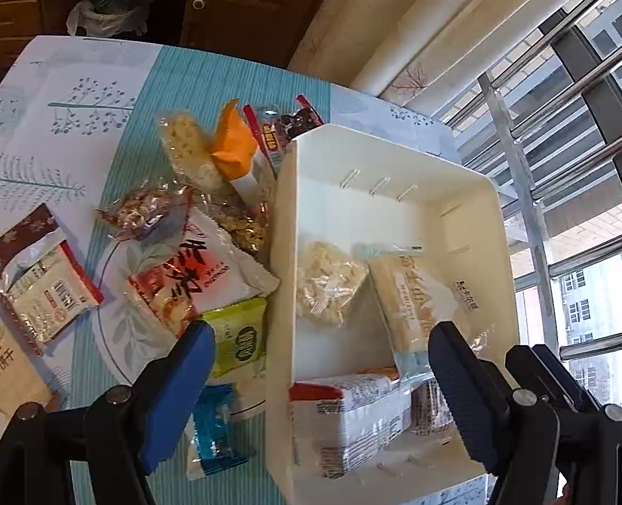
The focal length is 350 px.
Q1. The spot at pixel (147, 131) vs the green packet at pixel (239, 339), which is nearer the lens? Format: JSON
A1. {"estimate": "green packet at pixel (239, 339)"}

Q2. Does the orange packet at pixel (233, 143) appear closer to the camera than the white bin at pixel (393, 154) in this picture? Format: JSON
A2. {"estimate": true}

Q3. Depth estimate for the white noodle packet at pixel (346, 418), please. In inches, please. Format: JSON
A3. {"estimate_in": 7.4}

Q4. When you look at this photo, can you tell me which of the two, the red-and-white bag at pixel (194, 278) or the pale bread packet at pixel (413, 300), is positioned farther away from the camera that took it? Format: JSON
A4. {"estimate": "pale bread packet"}

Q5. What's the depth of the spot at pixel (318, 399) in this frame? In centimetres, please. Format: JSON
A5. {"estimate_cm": 19.3}

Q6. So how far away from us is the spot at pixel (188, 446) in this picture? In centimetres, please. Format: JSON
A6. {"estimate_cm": 24.7}

